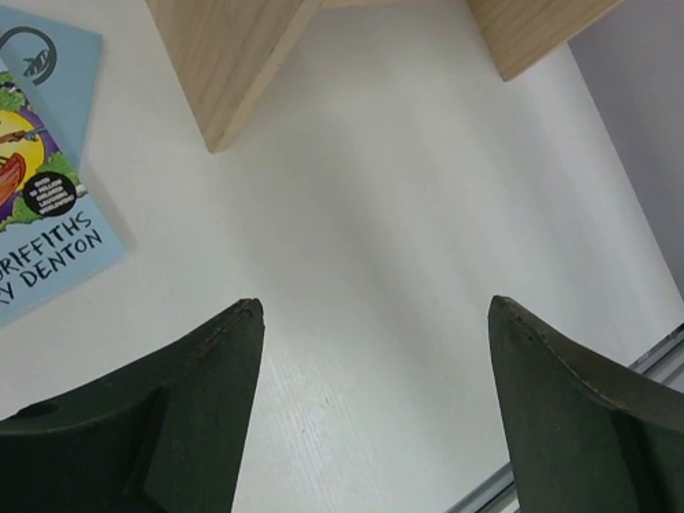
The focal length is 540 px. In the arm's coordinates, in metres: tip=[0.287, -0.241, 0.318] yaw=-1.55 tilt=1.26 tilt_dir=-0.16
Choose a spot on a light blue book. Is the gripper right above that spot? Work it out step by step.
Light blue book: at (18, 231)
Going straight down, the gripper lands at: (184, 387)
Offset right in the picture ≈ -0.122 m
Offset up in the picture ≈ 0.093 m
Picture right, in the arm's axes = (cos(yaw), sin(yaw)) = (cos(-1.55), sin(-1.55)) = (0.021, -1.000)
Picture up, in the arm's axes = (-sin(yaw), cos(yaw)) = (1.000, 0.021)
Move = offset right * picture right + offset up * picture up = -0.122 * (0.021, -1.000) + 0.093 * (1.000, 0.021) = (0.090, 0.124) m
Target = tip + move = (0.287, -0.241) + (0.090, 0.124) = (0.377, -0.117) m
Distance to move = sqrt(0.090^2 + 0.124^2) = 0.153 m
Lined up (within 0.02 m)? 0.153 >= 0.02, so no
